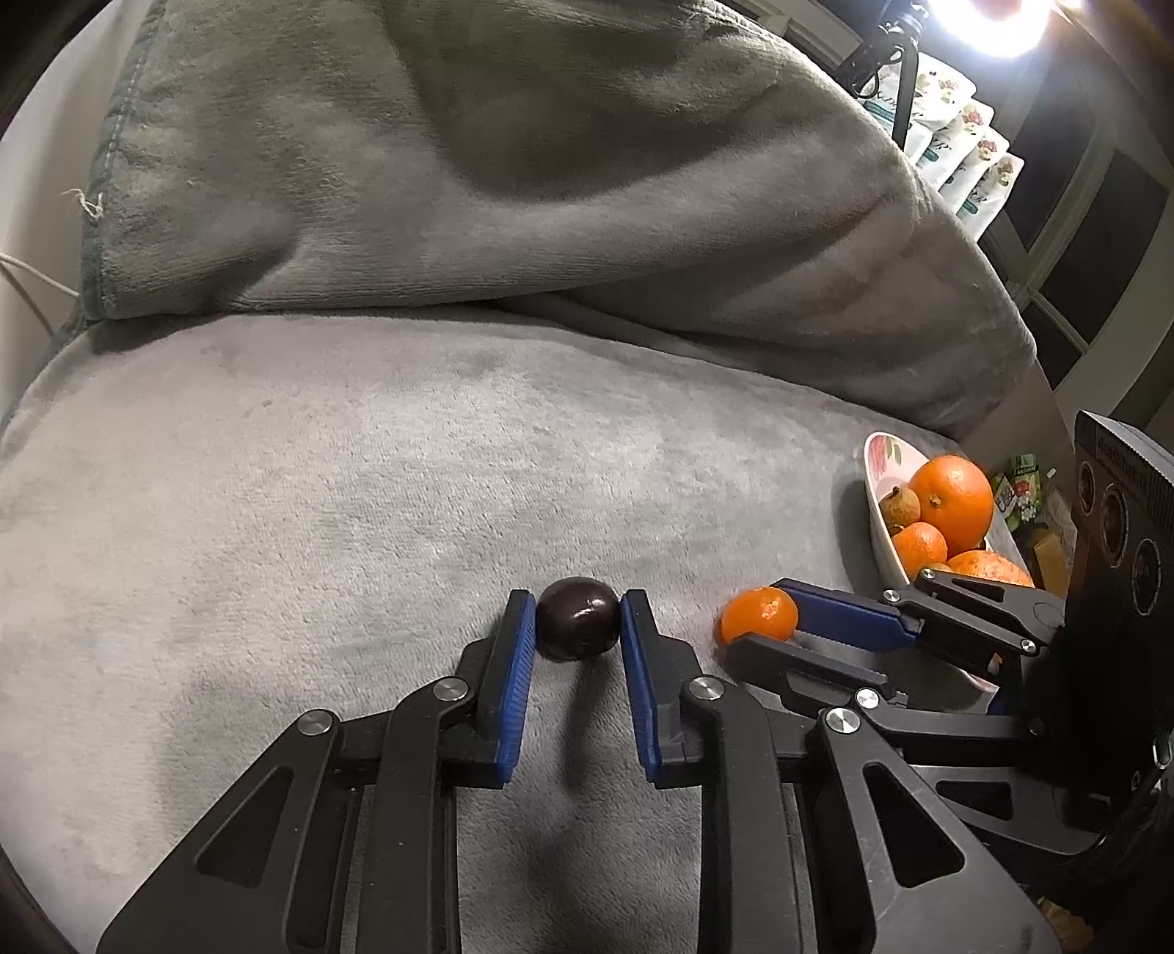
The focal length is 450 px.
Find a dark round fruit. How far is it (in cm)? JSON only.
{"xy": [577, 621], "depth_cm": 11.7}
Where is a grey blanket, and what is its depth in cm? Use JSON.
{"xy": [254, 518], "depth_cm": 10.9}
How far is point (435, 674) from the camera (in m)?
0.107
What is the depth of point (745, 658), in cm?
13.1
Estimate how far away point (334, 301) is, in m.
0.164
